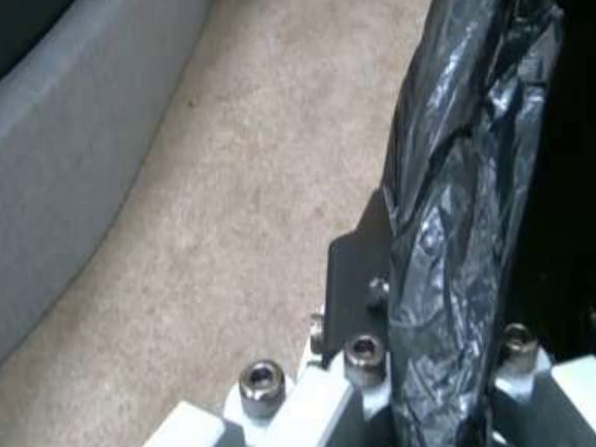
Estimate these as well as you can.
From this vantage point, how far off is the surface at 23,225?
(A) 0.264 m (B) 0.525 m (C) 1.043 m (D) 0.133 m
B
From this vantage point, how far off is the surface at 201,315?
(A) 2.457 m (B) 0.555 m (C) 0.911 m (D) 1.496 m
B
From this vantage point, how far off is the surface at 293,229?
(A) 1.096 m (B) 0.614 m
B
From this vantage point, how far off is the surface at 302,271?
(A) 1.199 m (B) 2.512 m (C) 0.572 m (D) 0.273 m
C
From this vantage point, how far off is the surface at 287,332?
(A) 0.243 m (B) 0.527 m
B
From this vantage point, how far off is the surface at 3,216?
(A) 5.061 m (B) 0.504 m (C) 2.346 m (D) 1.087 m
B
